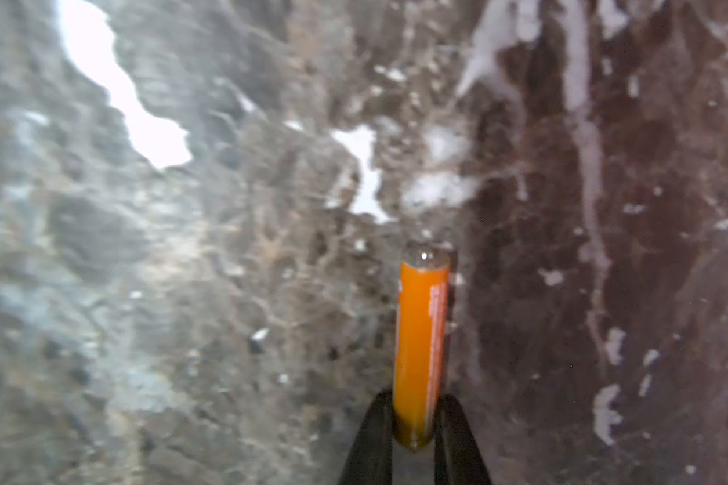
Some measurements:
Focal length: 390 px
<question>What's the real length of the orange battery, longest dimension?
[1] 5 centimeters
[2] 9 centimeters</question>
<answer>[1] 5 centimeters</answer>
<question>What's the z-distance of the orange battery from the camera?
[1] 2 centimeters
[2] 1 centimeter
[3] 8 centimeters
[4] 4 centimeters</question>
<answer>[3] 8 centimeters</answer>
